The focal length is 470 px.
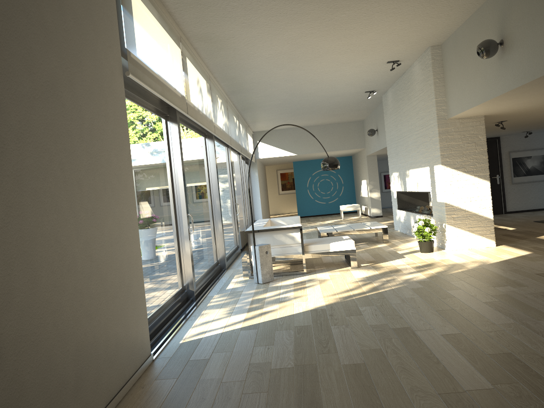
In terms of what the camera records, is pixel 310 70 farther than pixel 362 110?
No

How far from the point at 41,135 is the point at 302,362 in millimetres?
2078

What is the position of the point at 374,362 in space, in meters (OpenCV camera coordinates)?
(0.65, 1.04, 2.98)

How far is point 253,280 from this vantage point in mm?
6151

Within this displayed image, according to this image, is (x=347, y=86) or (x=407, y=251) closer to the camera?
(x=407, y=251)

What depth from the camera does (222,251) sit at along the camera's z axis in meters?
7.21

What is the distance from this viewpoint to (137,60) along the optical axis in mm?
3672

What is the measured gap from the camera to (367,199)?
50.3ft

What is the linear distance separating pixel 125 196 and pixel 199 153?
3.53 m

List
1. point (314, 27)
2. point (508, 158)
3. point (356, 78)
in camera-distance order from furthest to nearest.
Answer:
1. point (508, 158)
2. point (356, 78)
3. point (314, 27)

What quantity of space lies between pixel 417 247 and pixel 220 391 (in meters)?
5.63

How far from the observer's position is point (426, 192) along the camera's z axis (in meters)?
7.93

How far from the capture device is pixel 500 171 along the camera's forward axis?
11.8 m

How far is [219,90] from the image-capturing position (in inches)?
323

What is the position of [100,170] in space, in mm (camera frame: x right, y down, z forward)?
(-1023, -162, 2805)

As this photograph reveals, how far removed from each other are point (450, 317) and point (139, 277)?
2418mm

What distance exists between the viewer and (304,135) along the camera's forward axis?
14758 millimetres

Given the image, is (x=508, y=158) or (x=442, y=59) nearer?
(x=442, y=59)

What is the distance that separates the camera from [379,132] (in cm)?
1231

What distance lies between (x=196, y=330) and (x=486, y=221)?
16.0 ft

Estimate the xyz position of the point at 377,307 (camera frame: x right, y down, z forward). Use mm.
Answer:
(960, 991, 4267)

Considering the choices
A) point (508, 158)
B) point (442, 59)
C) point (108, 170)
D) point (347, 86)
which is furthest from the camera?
point (508, 158)

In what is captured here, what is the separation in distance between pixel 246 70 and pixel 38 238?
573 centimetres
